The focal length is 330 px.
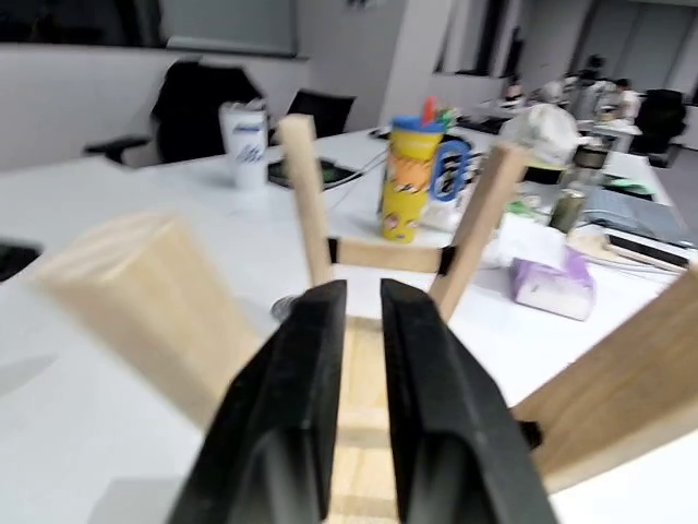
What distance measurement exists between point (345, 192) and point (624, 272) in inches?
22.73

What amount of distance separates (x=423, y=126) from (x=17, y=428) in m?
0.55

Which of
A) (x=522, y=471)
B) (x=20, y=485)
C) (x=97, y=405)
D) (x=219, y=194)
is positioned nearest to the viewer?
(x=522, y=471)

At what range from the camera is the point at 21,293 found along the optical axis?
14.92 inches

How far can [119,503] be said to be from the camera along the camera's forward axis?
21.9cm

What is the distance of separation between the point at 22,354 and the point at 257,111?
0.54 metres

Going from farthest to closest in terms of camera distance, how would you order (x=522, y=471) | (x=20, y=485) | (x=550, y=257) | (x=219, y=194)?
(x=219, y=194), (x=550, y=257), (x=20, y=485), (x=522, y=471)

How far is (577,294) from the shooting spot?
17.50 inches

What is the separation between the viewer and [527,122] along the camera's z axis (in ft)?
4.56

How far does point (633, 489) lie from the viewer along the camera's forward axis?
0.882 feet

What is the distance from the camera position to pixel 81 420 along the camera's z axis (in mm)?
265

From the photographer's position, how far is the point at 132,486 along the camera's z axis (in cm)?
22.9

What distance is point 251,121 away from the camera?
0.66 m

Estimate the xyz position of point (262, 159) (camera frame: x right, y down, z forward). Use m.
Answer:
(-0.202, -0.252, 0.717)

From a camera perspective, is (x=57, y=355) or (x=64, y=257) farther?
(x=57, y=355)

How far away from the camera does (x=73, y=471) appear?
0.763 feet

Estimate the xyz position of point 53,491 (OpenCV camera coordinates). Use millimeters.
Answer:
(-204, 145, 220)

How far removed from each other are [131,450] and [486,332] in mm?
379

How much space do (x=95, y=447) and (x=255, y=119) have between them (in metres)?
0.60

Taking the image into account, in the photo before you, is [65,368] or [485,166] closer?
[485,166]

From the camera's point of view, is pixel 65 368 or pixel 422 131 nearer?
pixel 65 368

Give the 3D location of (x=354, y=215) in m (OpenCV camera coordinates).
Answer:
(-0.002, -0.126, 0.683)

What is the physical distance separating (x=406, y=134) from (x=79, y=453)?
0.51 metres
